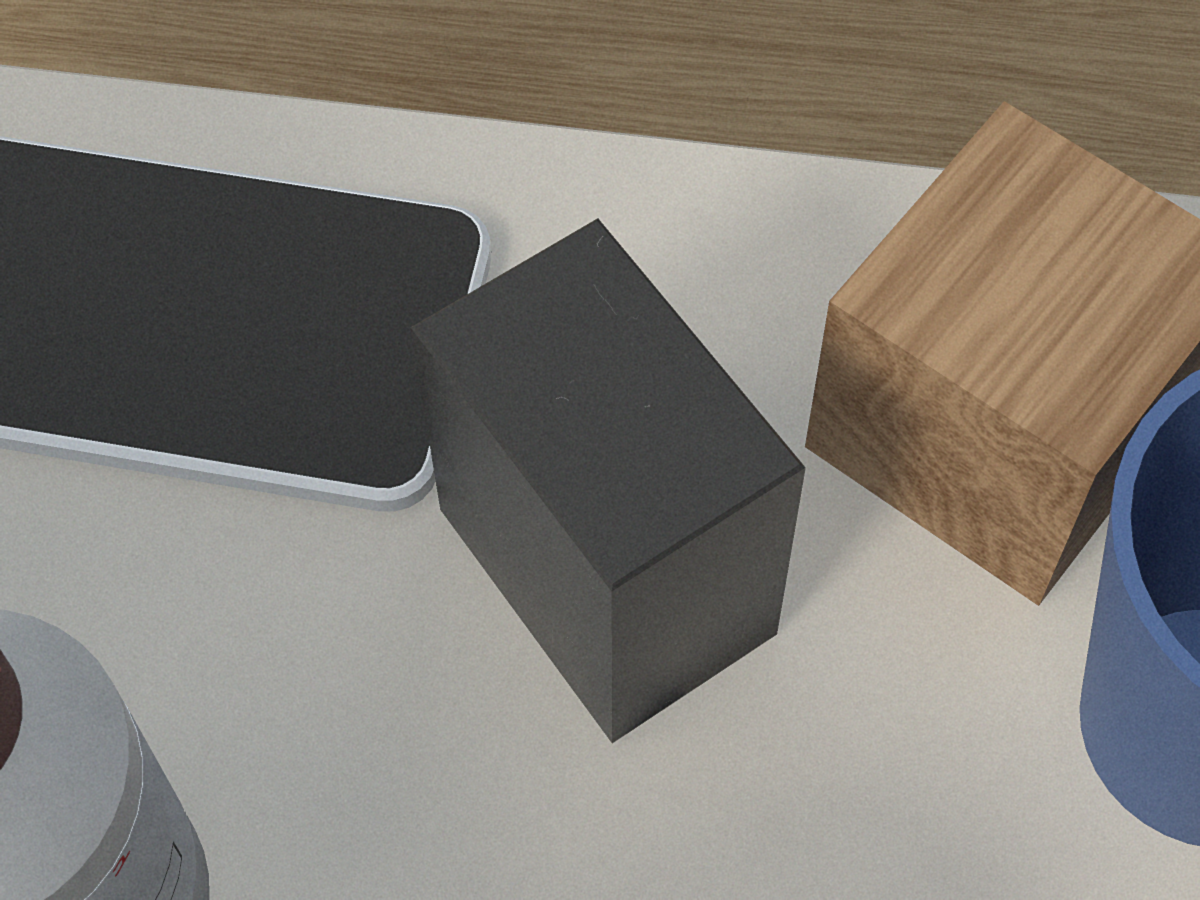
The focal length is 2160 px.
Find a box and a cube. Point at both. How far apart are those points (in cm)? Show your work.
Box: pixel (608, 476), depth ≈ 35.7 cm
Cube: pixel (1009, 348), depth ≈ 38.7 cm
Difference across the image ≈ 7.5 cm
Depth difference = 38.7 − 35.7 = 3.0 cm
Distance = √(difference across the image² + depth difference²) = √(7.5² + 3.0²) = 8.1 cm
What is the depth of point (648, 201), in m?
0.470
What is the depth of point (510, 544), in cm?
39.5
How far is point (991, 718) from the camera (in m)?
0.415
